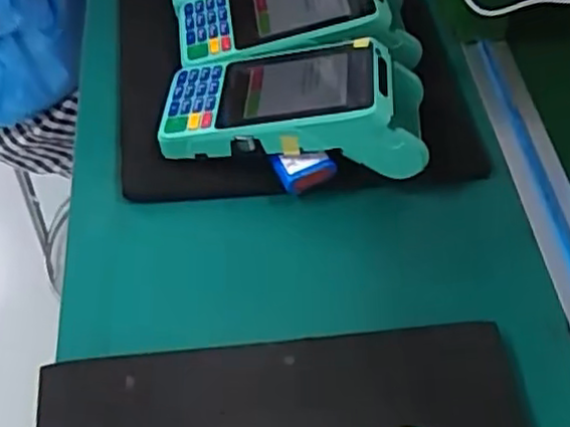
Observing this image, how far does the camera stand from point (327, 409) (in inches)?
15.09

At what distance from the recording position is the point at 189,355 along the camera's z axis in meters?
0.386

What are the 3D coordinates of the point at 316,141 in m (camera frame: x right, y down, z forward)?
(0.020, -0.044, 0.432)

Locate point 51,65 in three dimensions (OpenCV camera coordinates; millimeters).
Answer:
(-225, -144, 693)

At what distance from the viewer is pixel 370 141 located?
1.417ft

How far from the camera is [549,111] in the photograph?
0.624 meters

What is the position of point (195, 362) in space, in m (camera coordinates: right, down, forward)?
(-0.047, 0.080, 0.386)

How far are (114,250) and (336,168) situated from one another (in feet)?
0.503

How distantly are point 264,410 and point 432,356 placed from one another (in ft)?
0.314

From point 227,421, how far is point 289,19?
0.312 m

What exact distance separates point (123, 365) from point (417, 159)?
0.214 metres

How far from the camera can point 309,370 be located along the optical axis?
1.276ft

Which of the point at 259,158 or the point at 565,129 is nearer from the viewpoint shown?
the point at 259,158

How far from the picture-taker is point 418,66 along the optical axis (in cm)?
49.6

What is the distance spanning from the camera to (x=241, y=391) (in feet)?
1.265

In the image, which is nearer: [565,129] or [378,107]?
[378,107]

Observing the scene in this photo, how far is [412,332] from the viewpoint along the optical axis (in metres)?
0.397

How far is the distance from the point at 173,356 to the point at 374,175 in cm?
17.5

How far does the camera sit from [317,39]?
470mm
